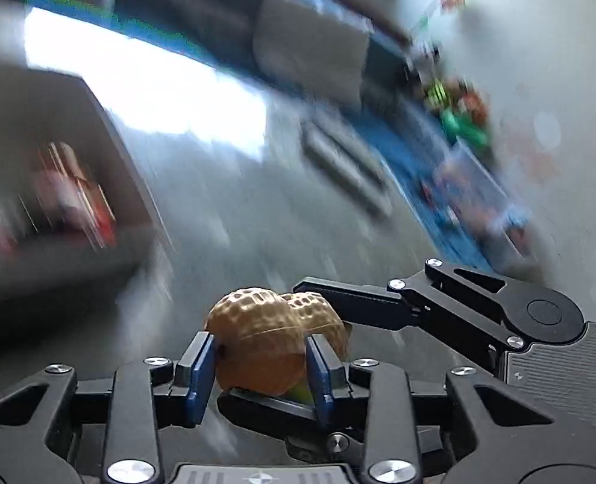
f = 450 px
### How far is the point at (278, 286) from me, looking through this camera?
Roughly 377 mm.

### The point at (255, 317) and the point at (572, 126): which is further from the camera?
The point at (572, 126).

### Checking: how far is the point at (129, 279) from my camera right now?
Roughly 252 mm.

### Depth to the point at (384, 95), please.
Roughly 2352 mm.

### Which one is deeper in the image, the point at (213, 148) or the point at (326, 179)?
The point at (326, 179).

